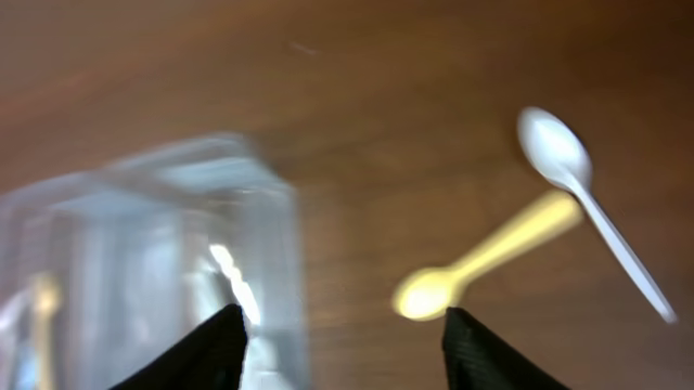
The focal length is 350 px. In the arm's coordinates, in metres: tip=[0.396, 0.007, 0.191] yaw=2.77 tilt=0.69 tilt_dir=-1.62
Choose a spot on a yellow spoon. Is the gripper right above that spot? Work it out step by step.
Yellow spoon: at (429, 288)
Going straight down, the gripper lands at: (407, 290)
Gap right in the image ≈ 0.019 m
Gap up in the image ≈ 0.002 m
Image right, in the arm's axes = (cos(yaw), sin(yaw)) = (cos(2.77), sin(2.77)) = (-0.932, 0.363)
Image up, in the arm's axes = (-sin(yaw), cos(yaw)) = (-0.363, -0.932)
Move = gap right × image right + gap up × image up = 0.019 × (-0.932, 0.363) + 0.002 × (-0.363, -0.932) = (-0.018, 0.005) m
Goal = tip + move = (0.396, 0.007) + (-0.018, 0.005) = (0.378, 0.012) m
Length of the move = √((-0.018)² + 0.005²) = 0.019 m
Lined up (within 0.02 m)? 0.019 < 0.02, so yes
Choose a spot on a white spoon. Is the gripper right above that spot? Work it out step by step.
White spoon: at (555, 152)
Going straight down, the gripper lands at: (407, 290)
Gap right in the image ≈ 0.118 m
Gap up in the image ≈ 0.105 m
Image right, in the arm's axes = (cos(yaw), sin(yaw)) = (cos(2.77), sin(2.77)) = (-0.932, 0.363)
Image up, in the arm's axes = (-sin(yaw), cos(yaw)) = (-0.363, -0.932)
Move = gap right × image right + gap up × image up = 0.118 × (-0.932, 0.363) + 0.105 × (-0.363, -0.932) = (-0.148, -0.055) m
Goal = tip + move = (0.396, 0.007) + (-0.148, -0.055) = (0.248, -0.048) m
Length of the move = √((-0.148)² + (-0.055)²) = 0.158 m
Lined up (within 0.02 m)? 0.158 ≥ 0.02, so no
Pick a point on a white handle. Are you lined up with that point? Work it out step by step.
White handle: at (634, 269)
Going straight down, the gripper lands at: (407, 290)
Gap right in the image ≈ 0.162 m
Gap up in the image ≈ 0.017 m
Image right, in the arm's axes = (cos(yaw), sin(yaw)) = (cos(2.77), sin(2.77)) = (-0.932, 0.363)
Image up, in the arm's axes = (-sin(yaw), cos(yaw)) = (-0.363, -0.932)
Move = gap right × image right + gap up × image up = 0.162 × (-0.932, 0.363) + 0.017 × (-0.363, -0.932) = (-0.157, 0.043) m
Goal = tip + move = (0.396, 0.007) + (-0.157, 0.043) = (0.239, 0.050) m
Length of the move = √((-0.157)² + 0.043²) = 0.163 m
Lined up (within 0.02 m)? 0.163 ≥ 0.02, so no
